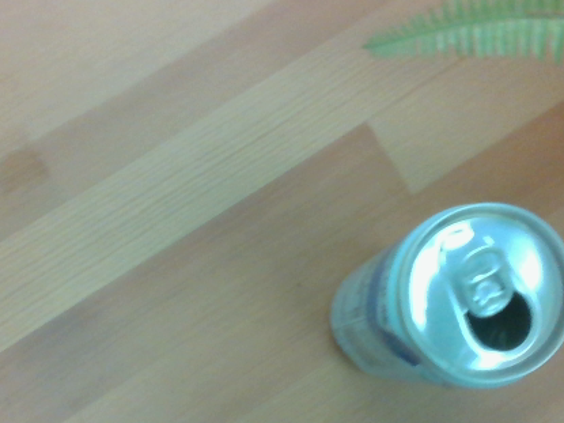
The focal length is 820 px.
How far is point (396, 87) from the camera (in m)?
0.384
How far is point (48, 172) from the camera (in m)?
0.370
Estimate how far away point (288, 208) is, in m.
0.371
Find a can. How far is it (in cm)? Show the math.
Location: (466, 305)
Endpoints: (409, 234), (512, 381)
Apparent size = sqrt((512 - 409)**2 + (381 - 234)**2) = 179 px
True size ~ 5.2 cm
Depth = focal length * true size / apparent size = 820 * 5.2 / 179 = 23.8 cm
